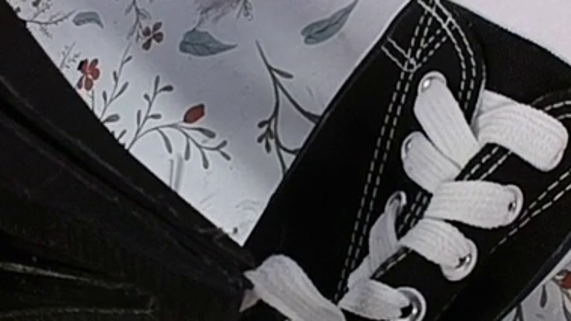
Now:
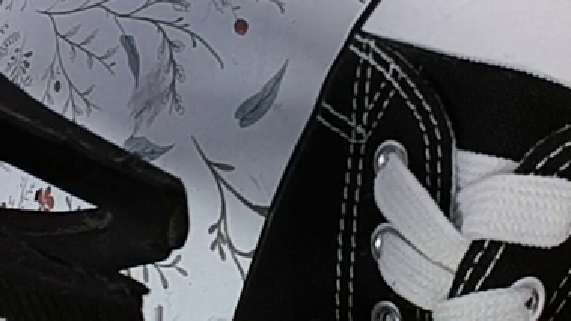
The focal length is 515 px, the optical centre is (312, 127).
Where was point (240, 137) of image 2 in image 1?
[303, 52]
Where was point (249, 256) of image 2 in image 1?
[294, 152]
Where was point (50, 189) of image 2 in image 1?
[97, 62]
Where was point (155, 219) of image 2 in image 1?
moved
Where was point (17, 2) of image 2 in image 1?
out of view
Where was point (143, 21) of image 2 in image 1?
out of view
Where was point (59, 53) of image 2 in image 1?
out of view
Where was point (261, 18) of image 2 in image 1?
out of view
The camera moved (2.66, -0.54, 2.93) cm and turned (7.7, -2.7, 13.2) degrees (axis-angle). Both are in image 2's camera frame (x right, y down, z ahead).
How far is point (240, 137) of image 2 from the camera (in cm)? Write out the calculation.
Match in image 1: (303, 52)
Lens distortion: small
Corrected for the turn = (303, 52) rotated by (-7.7, 2.7, -13.2) degrees = (318, 122)
Shift in x = 318 - 240 = 78 px
Pixels from centre = 318 - 312 = 6 px
Depth = (focal length · move right - pixels from centre · move ahead) / shift = (515 · 2.66 - 6 · 2.93) / 78 = (1369.9 - 17.58) / 78 = 1352.32 / 78 = 17.3 cm
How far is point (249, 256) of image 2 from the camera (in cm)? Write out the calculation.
Match in image 1: (294, 152)
Lens distortion: small
Corrected for the turn = (294, 152) rotated by (-7.7, 2.7, -13.2) degrees = (332, 222)
Shift in x = 332 - 249 = 83 px
Pixels from centre = 332 - 312 = 20 px
Depth = (focal length · move right - pixels from centre · move ahead) / shift = (515 · 2.66 - 20 · 2.93) / 83 = (1369.9 - 58.6) / 83 = 1311.3 / 83 = 15.8 cm
